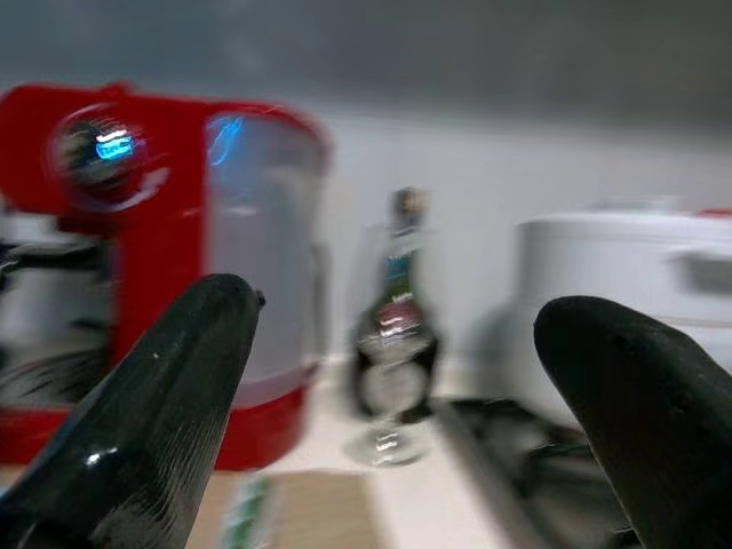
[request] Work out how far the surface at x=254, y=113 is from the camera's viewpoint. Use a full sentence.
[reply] The z-distance from the camera to the surface at x=254, y=113 is 343mm.
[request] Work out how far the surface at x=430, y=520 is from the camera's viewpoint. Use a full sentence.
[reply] The z-distance from the camera to the surface at x=430, y=520 is 302mm.
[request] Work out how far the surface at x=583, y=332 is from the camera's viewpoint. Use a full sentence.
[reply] The z-distance from the camera to the surface at x=583, y=332 is 85mm.
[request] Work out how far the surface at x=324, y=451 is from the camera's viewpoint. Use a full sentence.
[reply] The z-distance from the camera to the surface at x=324, y=451 is 394mm.
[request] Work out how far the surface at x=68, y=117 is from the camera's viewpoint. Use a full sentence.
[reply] The z-distance from the camera to the surface at x=68, y=117 is 320mm.
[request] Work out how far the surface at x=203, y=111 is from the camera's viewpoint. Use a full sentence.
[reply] The z-distance from the camera to the surface at x=203, y=111 is 332mm.
